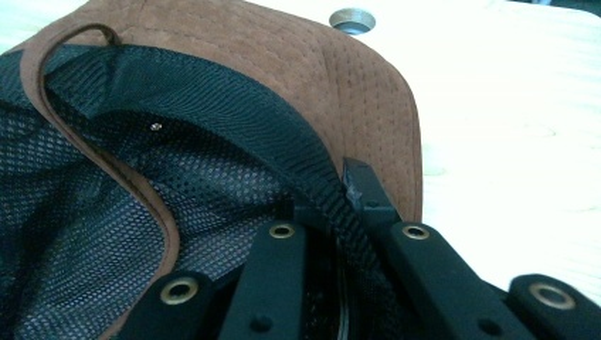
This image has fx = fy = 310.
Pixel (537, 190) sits 218 mm from the camera.
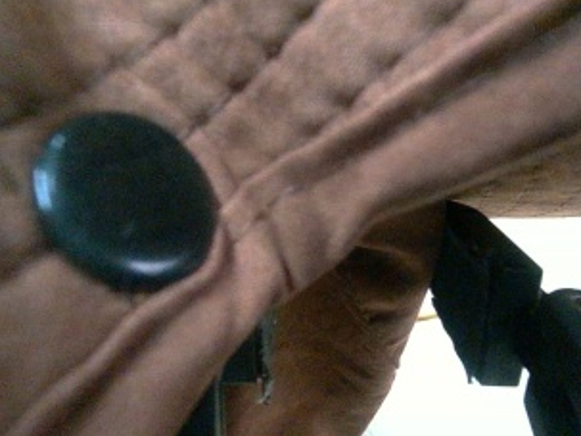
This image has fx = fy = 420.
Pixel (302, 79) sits 71 mm from the camera.
